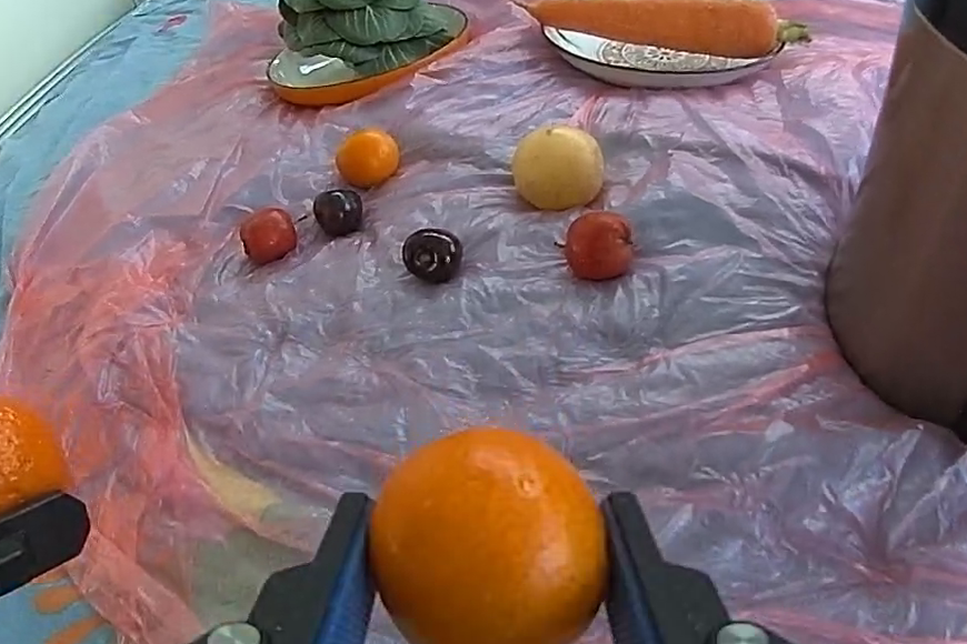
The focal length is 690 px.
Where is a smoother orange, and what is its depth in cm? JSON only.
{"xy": [484, 527], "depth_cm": 9.6}
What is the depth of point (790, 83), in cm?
39.6
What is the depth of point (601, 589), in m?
0.10
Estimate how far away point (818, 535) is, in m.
0.22
